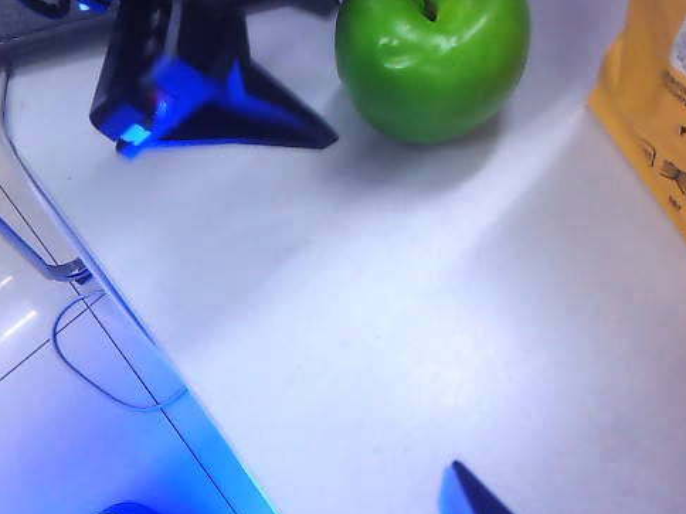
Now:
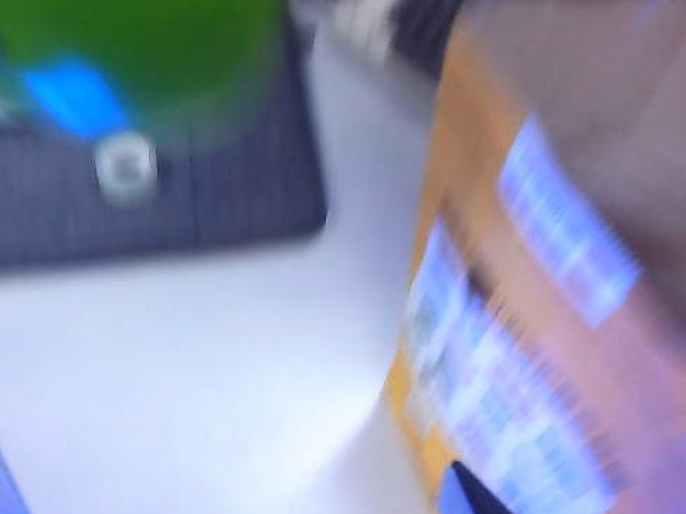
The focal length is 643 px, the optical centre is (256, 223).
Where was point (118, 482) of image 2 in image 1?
[241, 269]
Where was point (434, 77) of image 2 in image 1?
out of view
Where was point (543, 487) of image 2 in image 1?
out of view
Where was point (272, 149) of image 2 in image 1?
out of view
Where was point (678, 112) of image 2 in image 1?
out of view
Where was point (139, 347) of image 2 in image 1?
hidden
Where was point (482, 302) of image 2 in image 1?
out of view
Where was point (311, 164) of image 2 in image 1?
out of view
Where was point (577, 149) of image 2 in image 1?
out of view
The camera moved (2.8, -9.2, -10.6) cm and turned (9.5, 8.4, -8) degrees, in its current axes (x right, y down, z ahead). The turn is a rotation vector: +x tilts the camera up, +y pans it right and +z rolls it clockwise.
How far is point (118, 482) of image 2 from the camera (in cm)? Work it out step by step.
Match in image 1: (241, 269)
Lens distortion: small
Without the rotation = (241, 269) rotated by (-9.5, -8.4, 8) degrees = (130, 370)
Shift in y = 370 - 482 = -112 px
Pixels from centre = 370 - 223 = 147 px
Depth = (focal length · move down - pixels from centre · move ahead) / shift = (643 · (-9.2) - 147 · (-10.6)) / (-112) = (-5915.6 - (-1558.2)) / (-112) = -4357.4 / (-112) = 38.9 cm
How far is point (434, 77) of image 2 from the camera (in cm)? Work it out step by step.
Match in image 1: out of view, so can't triangulate
Depth by eye ≈ 53.9 cm
